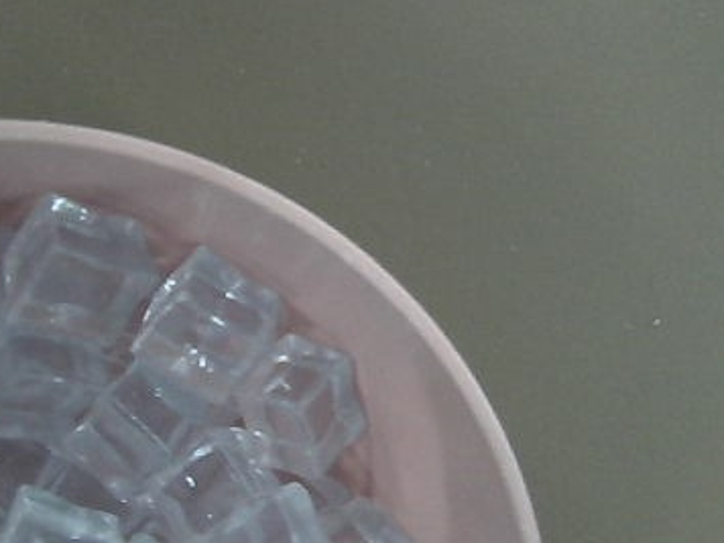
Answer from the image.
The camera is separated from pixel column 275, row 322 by 8.0 inches.
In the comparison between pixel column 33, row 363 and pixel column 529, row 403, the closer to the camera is pixel column 33, row 363.
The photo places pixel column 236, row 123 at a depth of 10.5 inches.
